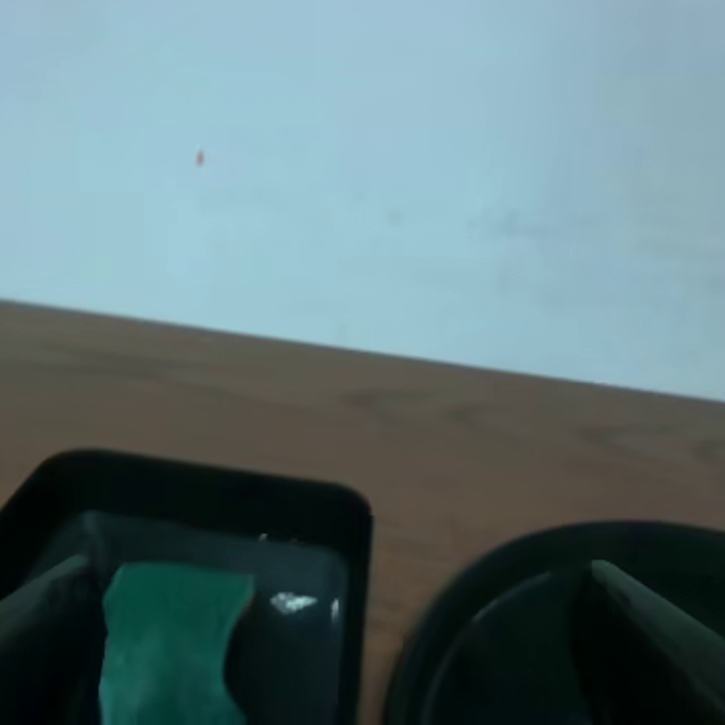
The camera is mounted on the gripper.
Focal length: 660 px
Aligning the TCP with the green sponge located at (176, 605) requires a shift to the left.
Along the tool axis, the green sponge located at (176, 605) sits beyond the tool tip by 14.8 centimeters.
